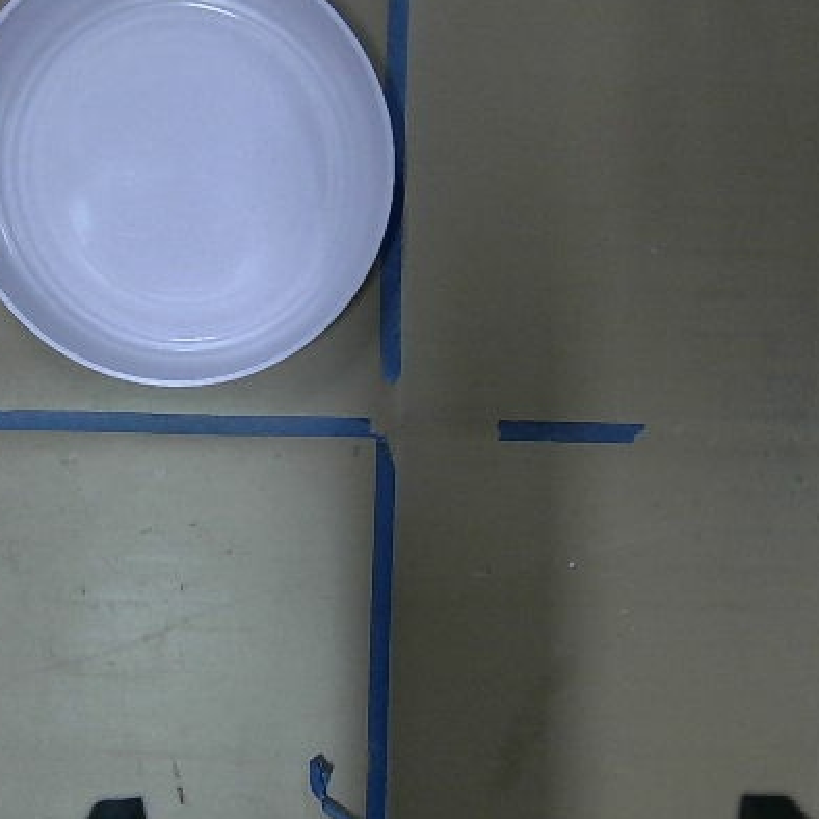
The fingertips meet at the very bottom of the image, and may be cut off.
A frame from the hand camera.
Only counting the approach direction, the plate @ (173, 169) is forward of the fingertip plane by 32 centimeters.
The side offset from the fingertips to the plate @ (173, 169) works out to 11 centimeters to the left.
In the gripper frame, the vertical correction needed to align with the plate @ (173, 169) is 16 centimeters up.
